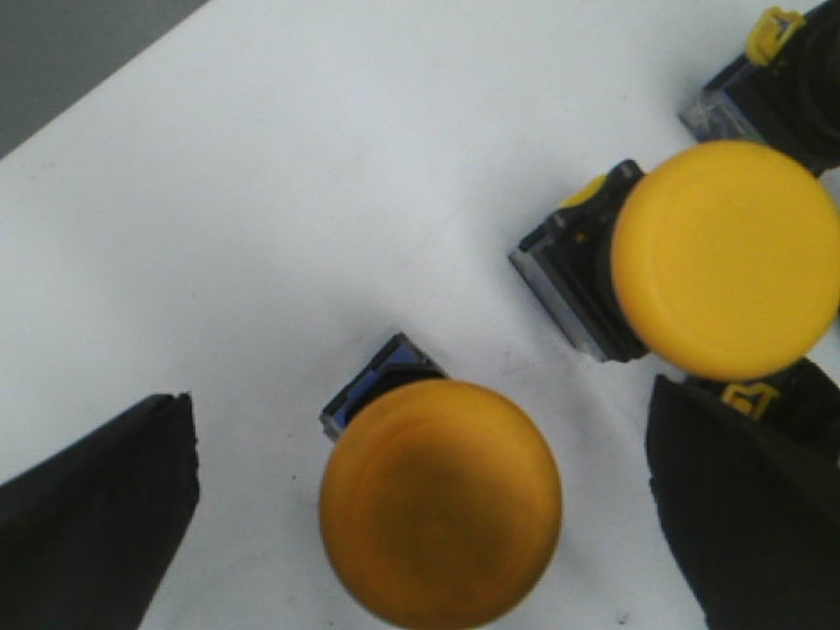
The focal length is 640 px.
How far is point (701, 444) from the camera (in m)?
0.090
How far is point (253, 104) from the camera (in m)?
0.172
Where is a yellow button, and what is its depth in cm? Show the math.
Location: (441, 484)
Endpoints: (320, 504), (561, 504)
Span in pixels = 561 − 320 = 241 px
Physical span ≈ 3.8 cm
Distance from the camera = focal length × physical span / span in pixels = 640 × 3.8 / 241 = 10.1 cm
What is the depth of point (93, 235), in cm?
16.8
